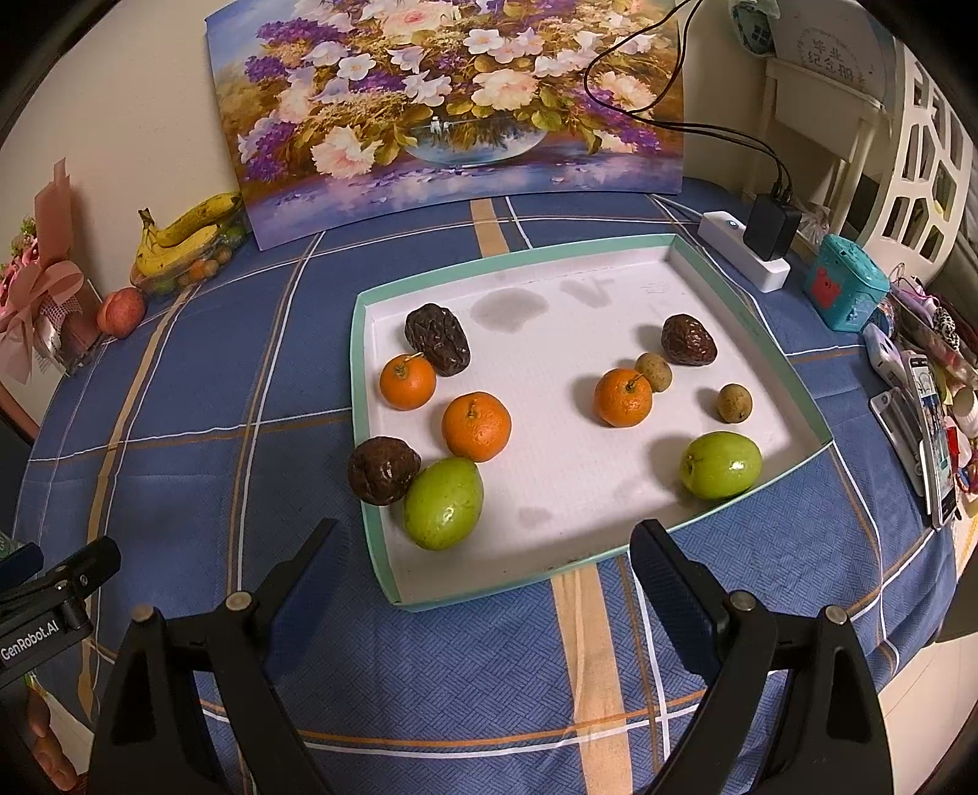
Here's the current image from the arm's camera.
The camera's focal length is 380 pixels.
To bring the flower painting toward the power strip, should the gripper drag it rightward in the image?
a. no
b. yes
=> b
If you scatter-plot the objects' pixel coordinates on matplotlib's default y-up axes without inverting them, which of the flower painting or the brown round fruit at column 735, row 404 is plotted lower?
a. the brown round fruit
b. the flower painting
=> b
In a Ken Burns effect going from the power strip to the flower painting, does the view drift left or right?
a. left
b. right
=> a
Suppose a bug flipped the camera feed horizontally. Would the brown round fruit at column 735, row 404 then show up to the right or left of the green fruit at column 443, row 503?
a. left
b. right
=> a
Rebuilding this photo as paper cutout layers, should the power strip be placed behind the green fruit at column 443, row 503?
a. yes
b. no
=> a
Nudge the brown round fruit at column 735, row 404 a little leftward in the picture: are the green fruit at column 443, row 503 and the brown round fruit at column 735, row 404 then further apart or closer together?
a. closer together
b. further apart
=> a
